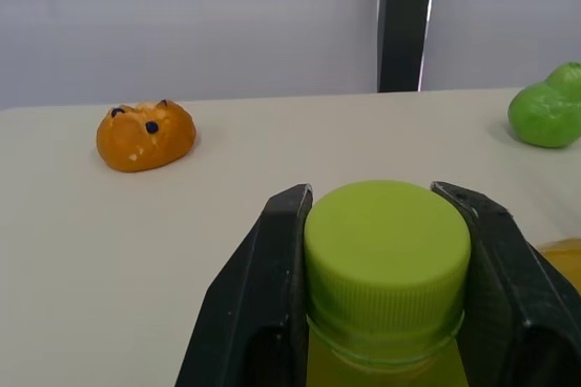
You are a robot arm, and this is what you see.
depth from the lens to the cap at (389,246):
2.8 inches
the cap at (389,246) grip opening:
1.1 inches
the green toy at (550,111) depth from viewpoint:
15.2 inches
